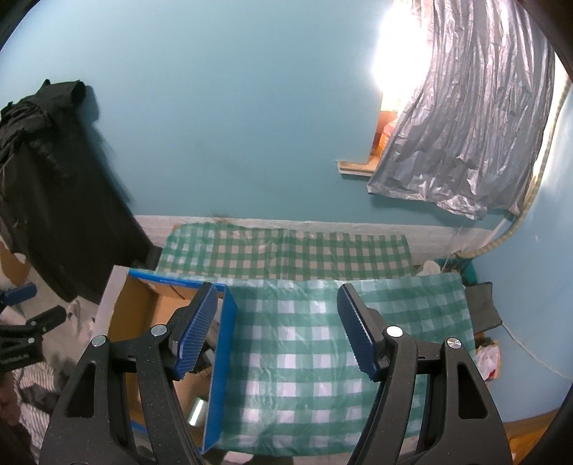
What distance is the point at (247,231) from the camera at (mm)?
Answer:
994 millimetres.
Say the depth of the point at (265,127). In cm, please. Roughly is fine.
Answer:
64 centimetres.
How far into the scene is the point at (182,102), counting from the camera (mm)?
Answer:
567 millimetres.
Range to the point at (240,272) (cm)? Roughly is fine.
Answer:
90 centimetres.
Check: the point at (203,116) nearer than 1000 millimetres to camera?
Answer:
Yep.
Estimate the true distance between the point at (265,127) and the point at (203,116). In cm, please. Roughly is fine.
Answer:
21 centimetres.
